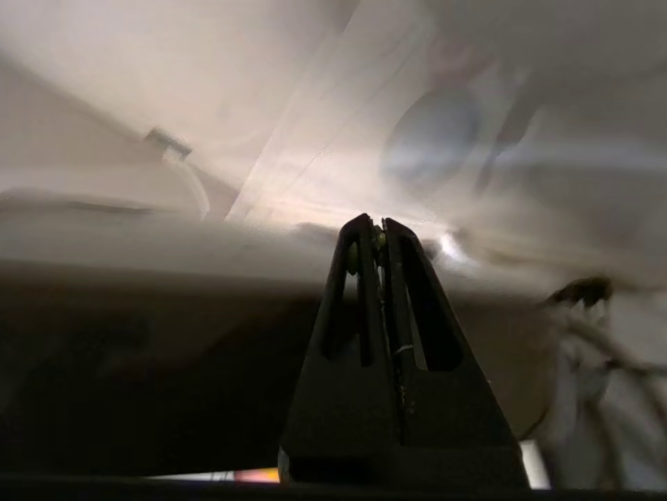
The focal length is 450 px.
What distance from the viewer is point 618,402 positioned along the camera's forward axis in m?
0.38

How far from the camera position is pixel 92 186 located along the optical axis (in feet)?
3.57

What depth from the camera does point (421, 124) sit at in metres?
0.34

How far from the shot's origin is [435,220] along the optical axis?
544 millimetres

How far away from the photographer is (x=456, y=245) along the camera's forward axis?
1.731ft

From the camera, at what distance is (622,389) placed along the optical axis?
1.253 feet

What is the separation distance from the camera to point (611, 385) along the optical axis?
15.33 inches

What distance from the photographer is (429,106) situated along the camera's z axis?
0.31 metres

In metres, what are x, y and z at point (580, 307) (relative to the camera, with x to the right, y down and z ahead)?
(0.242, 0.056, 0.434)

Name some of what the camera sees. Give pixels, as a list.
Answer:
- dark lid [98,347]
